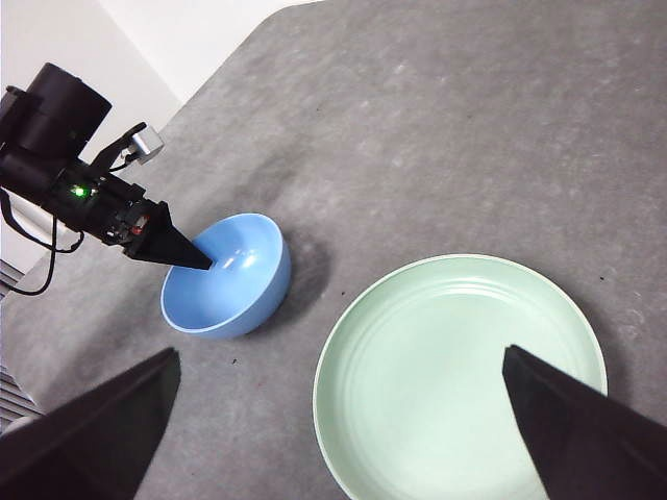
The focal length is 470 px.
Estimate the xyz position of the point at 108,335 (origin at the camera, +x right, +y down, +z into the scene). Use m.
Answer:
(-0.269, 0.101, 0.546)

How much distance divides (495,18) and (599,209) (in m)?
0.340

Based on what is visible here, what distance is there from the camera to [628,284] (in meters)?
0.330

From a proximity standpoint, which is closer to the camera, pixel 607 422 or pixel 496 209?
pixel 607 422

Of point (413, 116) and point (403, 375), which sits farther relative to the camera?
point (413, 116)

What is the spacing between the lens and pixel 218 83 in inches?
33.39

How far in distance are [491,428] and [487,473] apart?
1.10 inches

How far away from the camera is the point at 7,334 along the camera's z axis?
0.646 m

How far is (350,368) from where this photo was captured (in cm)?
37.0

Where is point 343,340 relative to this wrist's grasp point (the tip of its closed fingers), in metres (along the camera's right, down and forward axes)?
(0.000, 0.044, 0.252)

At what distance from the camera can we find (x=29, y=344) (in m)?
0.607

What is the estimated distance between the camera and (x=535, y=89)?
48.6cm

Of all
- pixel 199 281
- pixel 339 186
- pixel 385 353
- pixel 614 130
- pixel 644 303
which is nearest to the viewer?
pixel 644 303

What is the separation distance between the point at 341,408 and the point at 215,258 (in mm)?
227

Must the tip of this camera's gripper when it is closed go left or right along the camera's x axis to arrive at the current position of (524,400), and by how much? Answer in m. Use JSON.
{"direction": "right", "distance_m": 0.041}

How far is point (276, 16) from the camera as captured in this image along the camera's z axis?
0.921m

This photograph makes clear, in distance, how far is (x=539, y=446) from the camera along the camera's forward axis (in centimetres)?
10.4

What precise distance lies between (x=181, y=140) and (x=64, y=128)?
0.405m

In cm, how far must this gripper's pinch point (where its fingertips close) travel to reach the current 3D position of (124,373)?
5.3

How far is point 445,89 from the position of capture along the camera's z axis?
552 millimetres

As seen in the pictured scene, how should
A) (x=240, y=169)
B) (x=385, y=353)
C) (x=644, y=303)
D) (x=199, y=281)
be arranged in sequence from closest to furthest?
(x=644, y=303)
(x=385, y=353)
(x=199, y=281)
(x=240, y=169)

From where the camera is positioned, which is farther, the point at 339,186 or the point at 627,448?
the point at 339,186

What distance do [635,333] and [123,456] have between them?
0.319 metres

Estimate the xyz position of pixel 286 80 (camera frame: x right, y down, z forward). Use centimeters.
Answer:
(-8.8, -26.4, 74.1)

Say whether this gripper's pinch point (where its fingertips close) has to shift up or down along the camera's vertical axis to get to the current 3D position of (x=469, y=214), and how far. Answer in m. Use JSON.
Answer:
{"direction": "up", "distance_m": 0.061}

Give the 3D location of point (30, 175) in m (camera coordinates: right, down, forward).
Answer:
(-0.247, -0.058, 0.375)

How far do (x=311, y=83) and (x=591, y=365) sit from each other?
554 millimetres
